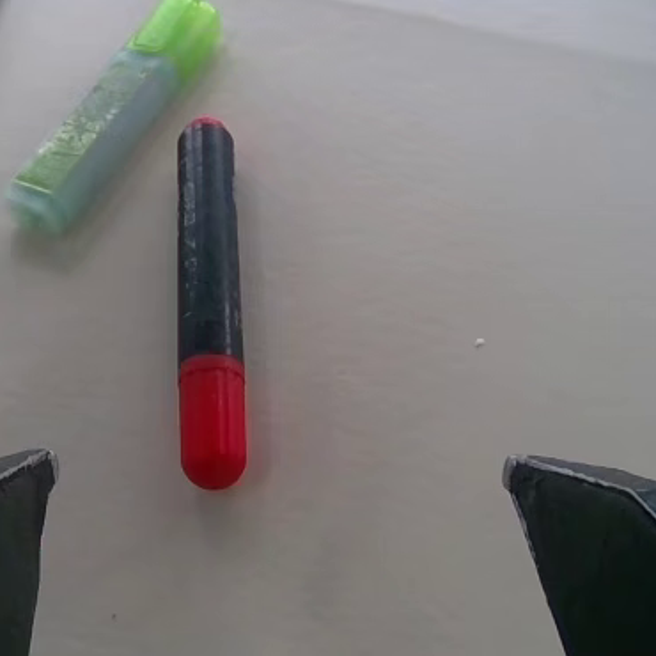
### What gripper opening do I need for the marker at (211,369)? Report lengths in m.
0.017 metres

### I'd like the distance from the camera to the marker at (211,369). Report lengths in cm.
18.2 centimetres

